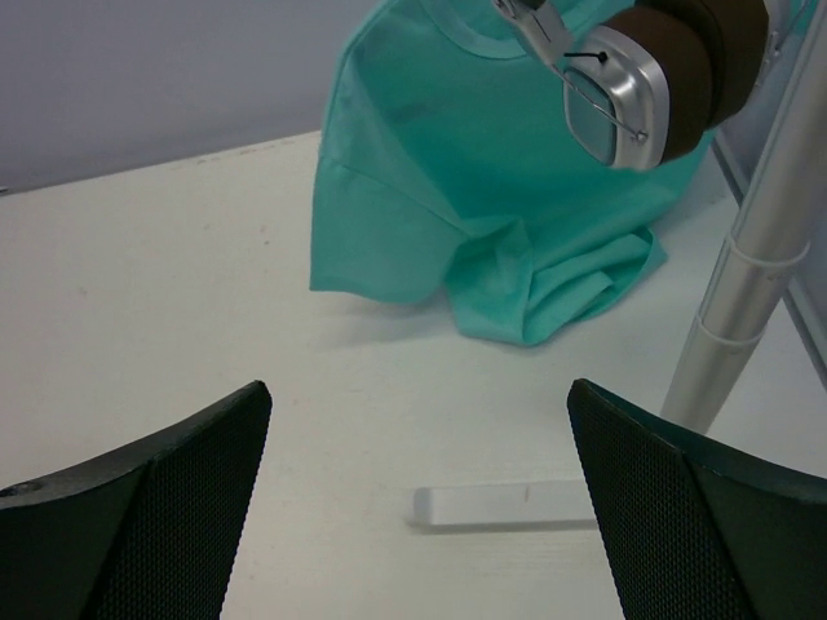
Is the gripper going to be short of the t-shirt located at <427, 194> even after moving 40 cm in the direction it points? Answer yes or no. -> no
